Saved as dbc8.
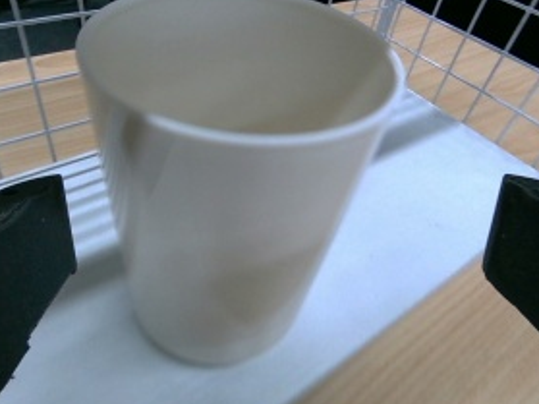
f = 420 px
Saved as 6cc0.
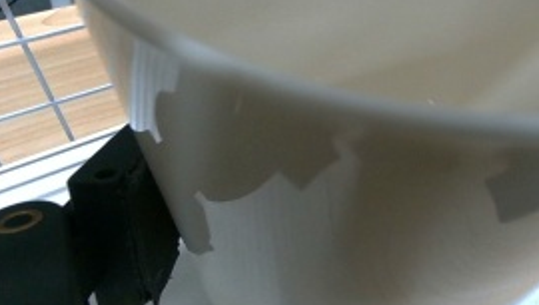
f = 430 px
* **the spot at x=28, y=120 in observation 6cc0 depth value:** 20.2cm.
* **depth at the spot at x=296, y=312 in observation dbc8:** 14.6cm.
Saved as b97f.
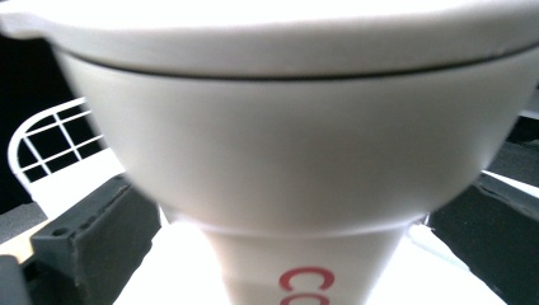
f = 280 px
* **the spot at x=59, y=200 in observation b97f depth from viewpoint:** 20.9cm.
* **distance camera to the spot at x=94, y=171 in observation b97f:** 23.4cm.
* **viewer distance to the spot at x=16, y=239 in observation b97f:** 42.3cm.
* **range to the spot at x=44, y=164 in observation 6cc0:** 17.1cm.
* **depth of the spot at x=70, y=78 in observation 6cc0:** 22.4cm.
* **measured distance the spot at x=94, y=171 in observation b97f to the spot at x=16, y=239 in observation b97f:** 32.9cm.
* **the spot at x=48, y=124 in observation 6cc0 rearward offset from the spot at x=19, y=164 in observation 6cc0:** 2.9cm.
